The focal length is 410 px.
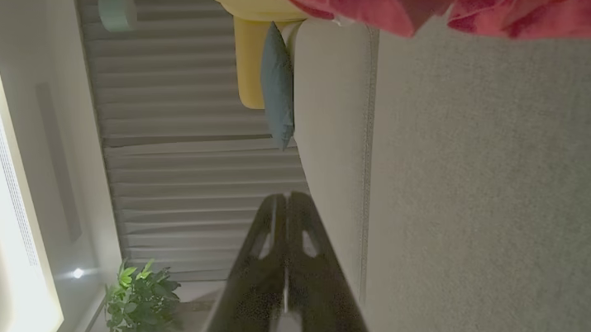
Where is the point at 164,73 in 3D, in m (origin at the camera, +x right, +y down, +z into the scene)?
(-1.221, -0.856, 3.760)

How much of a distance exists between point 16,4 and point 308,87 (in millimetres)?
2980

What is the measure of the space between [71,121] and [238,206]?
69.64 inches

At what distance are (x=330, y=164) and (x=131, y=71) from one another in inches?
134.42

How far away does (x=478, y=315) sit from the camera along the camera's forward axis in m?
0.217

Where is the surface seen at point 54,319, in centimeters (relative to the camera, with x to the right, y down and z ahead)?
(-194.4, 123.7, 316.5)

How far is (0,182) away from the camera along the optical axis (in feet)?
9.008

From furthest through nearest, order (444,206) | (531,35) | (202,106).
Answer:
1. (202,106)
2. (444,206)
3. (531,35)

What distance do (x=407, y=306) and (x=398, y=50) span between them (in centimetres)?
20.5

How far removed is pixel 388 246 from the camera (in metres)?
0.365

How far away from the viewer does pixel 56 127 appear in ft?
11.561

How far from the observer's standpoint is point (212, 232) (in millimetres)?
4312

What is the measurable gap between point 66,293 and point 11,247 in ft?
3.099

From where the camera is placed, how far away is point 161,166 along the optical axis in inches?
158.10

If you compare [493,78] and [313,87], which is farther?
[313,87]

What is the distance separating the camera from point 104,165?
12.663ft

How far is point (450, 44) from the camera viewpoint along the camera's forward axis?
9.41 inches

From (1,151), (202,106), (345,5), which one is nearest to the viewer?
(345,5)

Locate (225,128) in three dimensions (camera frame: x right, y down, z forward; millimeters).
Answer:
(-689, -368, 3976)

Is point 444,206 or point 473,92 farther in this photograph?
point 444,206

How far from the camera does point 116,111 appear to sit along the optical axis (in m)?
3.821

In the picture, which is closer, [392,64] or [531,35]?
[531,35]

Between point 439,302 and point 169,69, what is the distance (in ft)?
12.602
